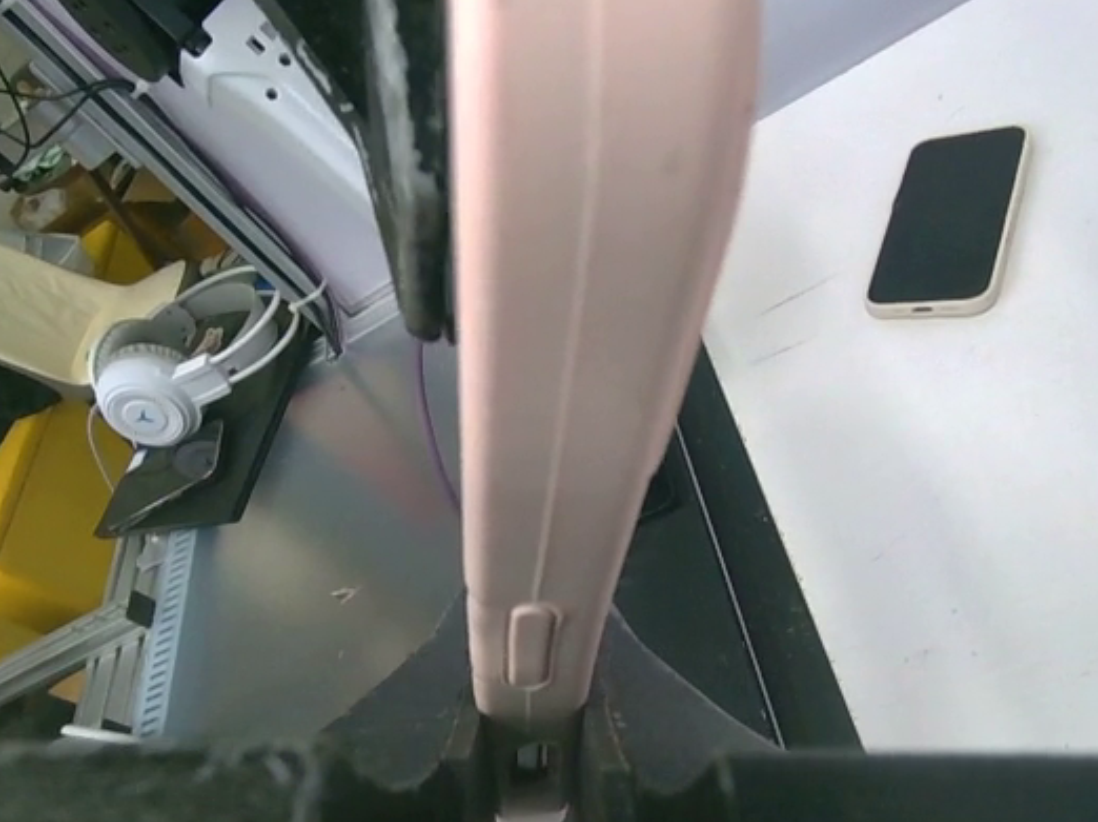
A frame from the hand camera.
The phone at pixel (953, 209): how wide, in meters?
My estimate is 0.076 m.
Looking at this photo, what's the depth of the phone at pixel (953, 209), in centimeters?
It's 50.9 cm away.
